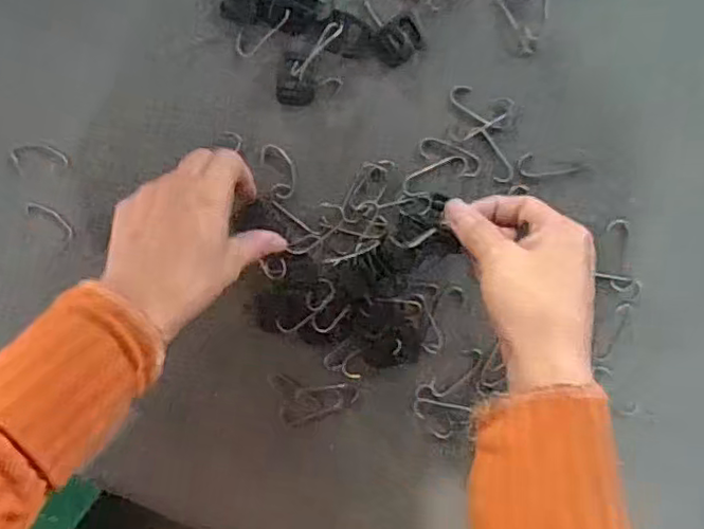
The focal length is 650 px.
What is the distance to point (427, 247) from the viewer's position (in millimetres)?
435

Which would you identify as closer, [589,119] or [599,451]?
[599,451]

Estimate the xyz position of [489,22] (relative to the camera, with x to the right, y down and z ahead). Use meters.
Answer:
(0.086, -0.153, 0.415)

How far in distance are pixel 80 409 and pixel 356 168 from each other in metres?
0.23

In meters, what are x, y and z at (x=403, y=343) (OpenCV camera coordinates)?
(0.034, 0.053, 0.445)

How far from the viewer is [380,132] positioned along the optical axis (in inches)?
16.67

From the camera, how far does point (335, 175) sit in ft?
1.40

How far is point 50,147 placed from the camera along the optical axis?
40.8 cm

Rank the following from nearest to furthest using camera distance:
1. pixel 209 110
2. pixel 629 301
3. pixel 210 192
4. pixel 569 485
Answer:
pixel 569 485, pixel 210 192, pixel 209 110, pixel 629 301

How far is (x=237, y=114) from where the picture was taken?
41.2 centimetres

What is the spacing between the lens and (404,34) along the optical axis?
1.353 feet

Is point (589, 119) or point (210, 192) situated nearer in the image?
point (210, 192)

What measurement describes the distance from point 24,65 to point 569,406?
37.9cm

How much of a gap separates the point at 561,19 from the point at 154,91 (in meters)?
0.26

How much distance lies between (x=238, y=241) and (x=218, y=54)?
0.406 ft

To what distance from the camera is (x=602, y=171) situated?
0.44 meters

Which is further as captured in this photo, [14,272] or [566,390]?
[14,272]

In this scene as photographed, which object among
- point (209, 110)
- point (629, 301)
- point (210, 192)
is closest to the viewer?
point (210, 192)

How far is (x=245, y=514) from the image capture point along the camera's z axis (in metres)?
0.47

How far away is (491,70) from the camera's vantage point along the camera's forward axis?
1.383 ft

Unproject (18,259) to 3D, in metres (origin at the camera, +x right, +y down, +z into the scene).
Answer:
(-0.227, -0.003, 0.417)

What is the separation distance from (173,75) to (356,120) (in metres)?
0.12
